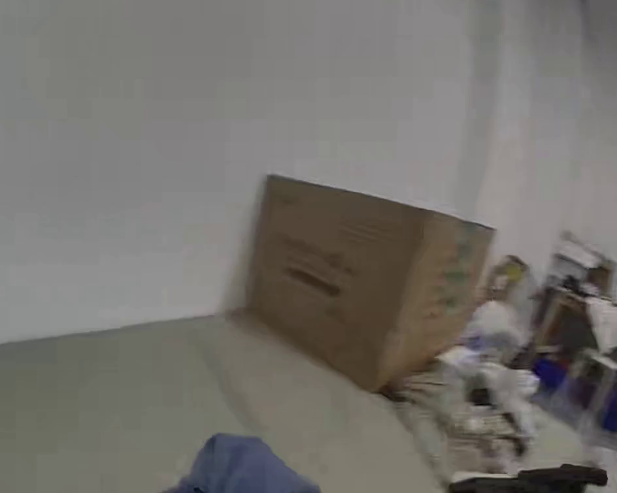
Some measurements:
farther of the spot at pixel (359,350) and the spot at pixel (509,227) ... spot at pixel (509,227)
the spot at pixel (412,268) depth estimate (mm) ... 881
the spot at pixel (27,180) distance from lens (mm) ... 720
